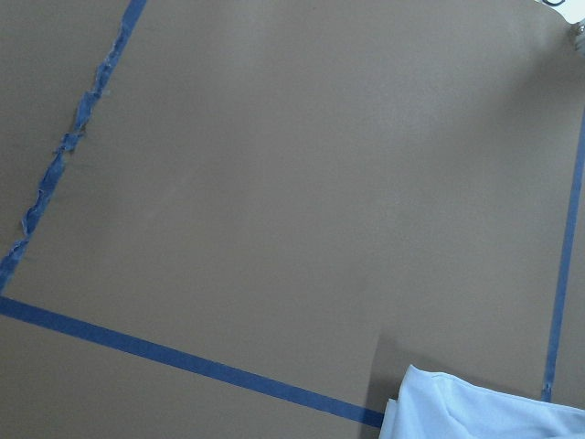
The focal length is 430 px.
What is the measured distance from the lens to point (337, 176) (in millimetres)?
323

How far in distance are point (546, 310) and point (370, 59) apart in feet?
0.827

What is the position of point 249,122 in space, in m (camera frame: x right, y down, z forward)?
(-0.032, -0.073, 0.313)

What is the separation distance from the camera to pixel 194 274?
0.283 m

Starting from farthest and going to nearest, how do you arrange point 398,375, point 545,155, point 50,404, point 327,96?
point 545,155 → point 327,96 → point 398,375 → point 50,404

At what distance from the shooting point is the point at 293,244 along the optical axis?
0.305 m

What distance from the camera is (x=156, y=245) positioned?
28.1cm

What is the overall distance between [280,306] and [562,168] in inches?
11.29

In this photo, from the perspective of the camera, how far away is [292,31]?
335 mm

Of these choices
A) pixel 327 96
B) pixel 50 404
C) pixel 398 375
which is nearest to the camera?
pixel 50 404

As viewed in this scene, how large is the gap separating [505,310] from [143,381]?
0.275m

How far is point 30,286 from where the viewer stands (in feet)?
0.845

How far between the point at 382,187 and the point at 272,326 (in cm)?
13.5

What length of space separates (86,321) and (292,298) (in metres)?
0.133

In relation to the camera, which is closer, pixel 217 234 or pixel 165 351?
pixel 165 351

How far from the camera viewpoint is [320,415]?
0.946 ft

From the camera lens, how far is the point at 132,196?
0.926ft

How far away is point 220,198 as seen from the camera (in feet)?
0.975

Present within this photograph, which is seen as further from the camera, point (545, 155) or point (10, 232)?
point (545, 155)

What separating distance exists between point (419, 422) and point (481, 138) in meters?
0.234

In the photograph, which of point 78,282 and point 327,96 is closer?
point 78,282

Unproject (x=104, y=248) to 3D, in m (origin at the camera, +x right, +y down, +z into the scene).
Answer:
(-0.121, 0.017, 0.272)

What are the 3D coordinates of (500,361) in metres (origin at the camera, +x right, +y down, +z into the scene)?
(0.161, 0.108, 0.329)
